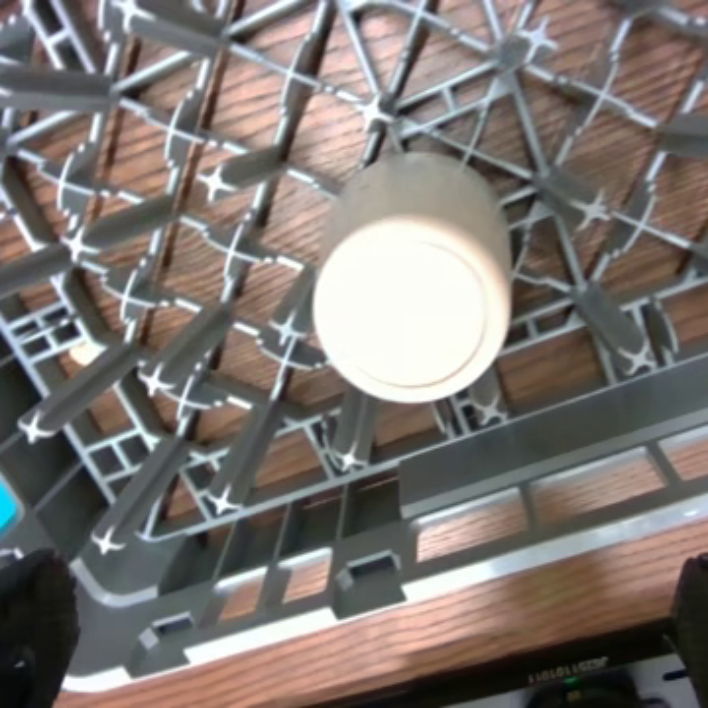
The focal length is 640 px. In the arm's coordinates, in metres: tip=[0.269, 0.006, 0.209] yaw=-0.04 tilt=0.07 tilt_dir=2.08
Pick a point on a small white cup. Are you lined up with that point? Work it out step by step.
Small white cup: pixel (410, 303)
Going straight down, the gripper lands at: (390, 352)
Gap right in the picture ≈ 0.004 m
Gap up in the picture ≈ 0.014 m
Picture right, in the arm's axes = (cos(yaw), sin(yaw)) = (cos(-0.04), sin(-0.04)) = (0.999, -0.040)
Picture up, in the arm's axes = (-sin(yaw), cos(yaw)) = (0.040, 0.999)
Move = gap right × picture right + gap up × picture up = 0.004 × (0.999, -0.040) + 0.014 × (0.040, 0.999) = (0.005, 0.014) m
Goal = tip + move = (0.269, 0.006) + (0.005, 0.014) = (0.274, 0.020) m
Distance to move = √(0.005² + 0.014²) = 0.015 m
Lined up (within 0.02 m)? 0.015 < 0.02, so yes
